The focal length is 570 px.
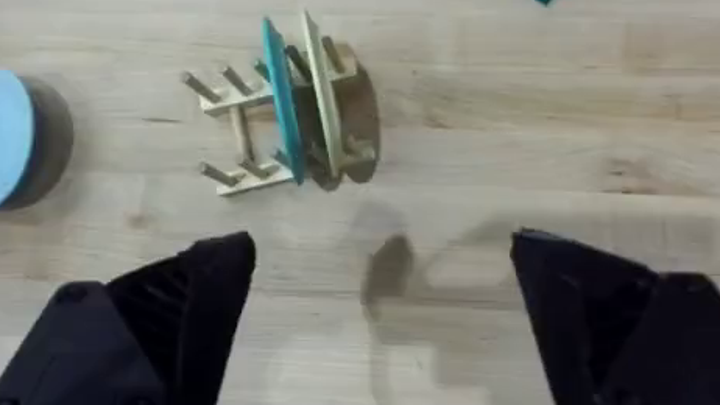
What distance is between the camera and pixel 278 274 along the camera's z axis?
0.45 m

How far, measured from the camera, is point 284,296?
44.5 cm

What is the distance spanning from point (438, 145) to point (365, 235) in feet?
0.30

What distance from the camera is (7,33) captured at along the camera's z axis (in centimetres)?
50.3

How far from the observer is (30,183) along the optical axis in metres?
0.48

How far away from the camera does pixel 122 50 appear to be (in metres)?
0.49

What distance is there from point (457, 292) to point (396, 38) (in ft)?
0.68

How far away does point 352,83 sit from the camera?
0.46 m

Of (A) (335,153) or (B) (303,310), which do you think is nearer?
(A) (335,153)

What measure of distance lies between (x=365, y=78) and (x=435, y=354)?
0.726 feet

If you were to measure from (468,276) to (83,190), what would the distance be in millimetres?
320

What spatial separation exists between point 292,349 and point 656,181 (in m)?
0.30

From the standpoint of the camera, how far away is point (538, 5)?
0.44m

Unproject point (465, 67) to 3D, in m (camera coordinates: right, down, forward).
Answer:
(0.083, -0.106, 0.446)

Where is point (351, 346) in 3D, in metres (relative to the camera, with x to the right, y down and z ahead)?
(-0.006, 0.110, 0.433)

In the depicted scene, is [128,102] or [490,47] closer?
[490,47]

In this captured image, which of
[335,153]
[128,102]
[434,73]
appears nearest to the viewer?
[335,153]

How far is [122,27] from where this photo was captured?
0.49 metres

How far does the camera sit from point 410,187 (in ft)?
1.45

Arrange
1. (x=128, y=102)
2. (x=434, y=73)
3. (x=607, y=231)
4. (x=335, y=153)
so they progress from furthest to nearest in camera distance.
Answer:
1. (x=128, y=102)
2. (x=434, y=73)
3. (x=607, y=231)
4. (x=335, y=153)

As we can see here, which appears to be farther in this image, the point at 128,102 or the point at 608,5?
the point at 128,102

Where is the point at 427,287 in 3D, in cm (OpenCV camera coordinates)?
(5.2, 6.5, 43.1)

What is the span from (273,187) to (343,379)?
158 mm
